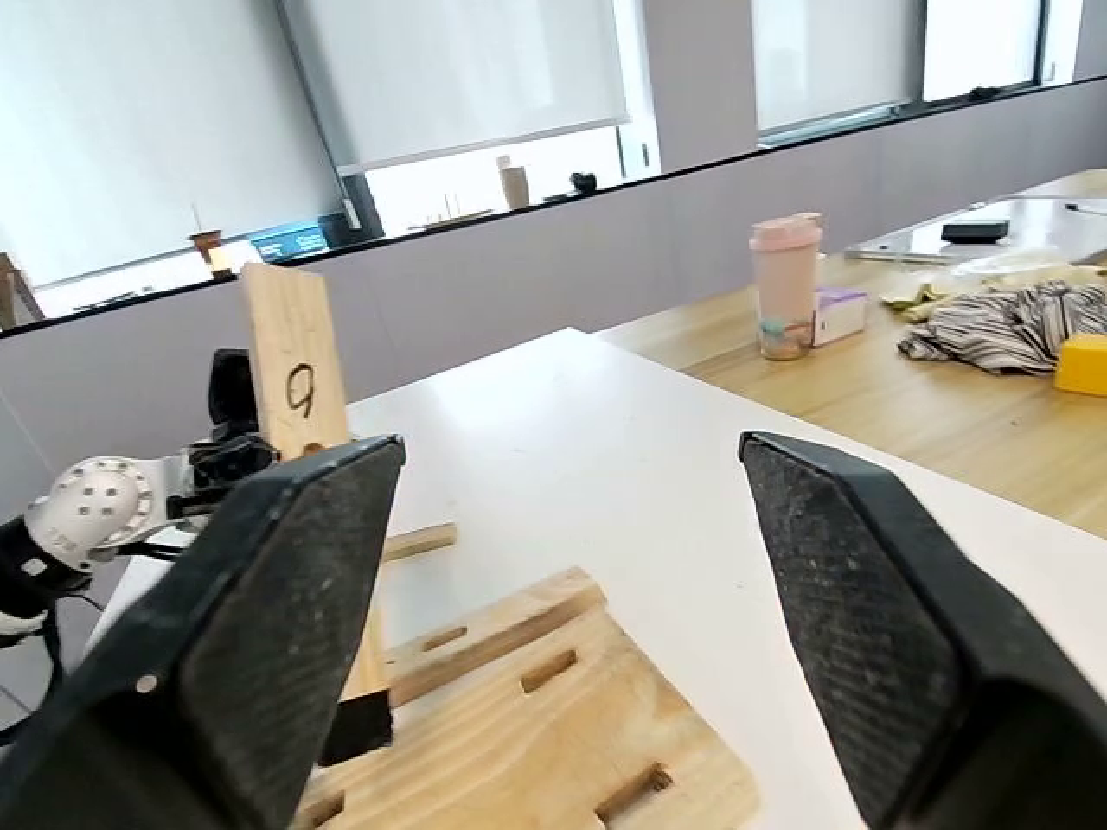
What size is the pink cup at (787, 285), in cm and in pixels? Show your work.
Physical size ≈ 18.3 cm
Edges: (787, 218), (787, 358)
Size in pixels = 358 - 218 = 140 px
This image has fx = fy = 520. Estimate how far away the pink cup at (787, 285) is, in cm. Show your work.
Depth = focal length · physical size / size in pixels = 520 · 18.3 / 140 = 68.0 cm
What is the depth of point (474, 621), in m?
0.382
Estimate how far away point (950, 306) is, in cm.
67.4
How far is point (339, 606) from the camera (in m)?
0.075
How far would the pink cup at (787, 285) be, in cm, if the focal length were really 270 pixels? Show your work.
Depth = focal length · physical size / size in pixels = 270 · 18.3 / 140 = 35.3 cm
